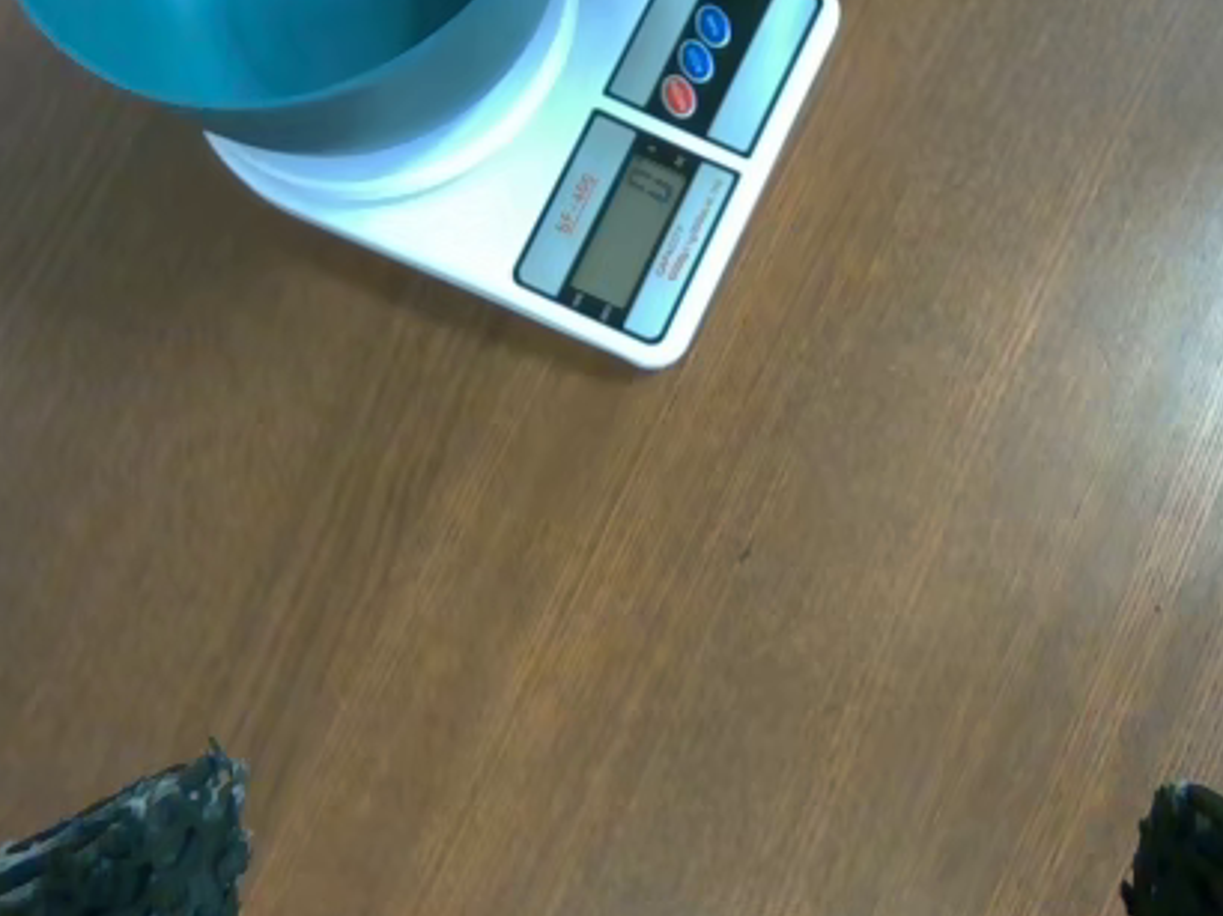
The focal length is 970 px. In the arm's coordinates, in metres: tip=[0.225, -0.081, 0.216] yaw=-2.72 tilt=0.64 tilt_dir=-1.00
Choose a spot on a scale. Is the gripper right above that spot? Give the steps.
Scale: pixel (568, 201)
Going straight down, the gripper lands at: (776, 706)
Offset right in the picture ~ -0.069 m
Offset up in the picture ~ 0.168 m
Picture right, in the arm's axes = (cos(yaw), sin(yaw)) = (cos(-2.72), sin(-2.72)) = (-0.912, -0.409)
Picture up, in the arm's axes = (-sin(yaw), cos(yaw)) = (0.409, -0.912)
Move = offset right * picture right + offset up * picture up = -0.069 * (-0.912, -0.409) + 0.168 * (0.409, -0.912) = (0.132, -0.125) m
New position = tip + move = (0.225, -0.081) + (0.132, -0.125) = (0.357, -0.206) m
Length of the move = sqrt(0.132**2 + (-0.125)**2) = 0.182 m
Lined up (within 0.02 m)? 0.182 >= 0.02, so no
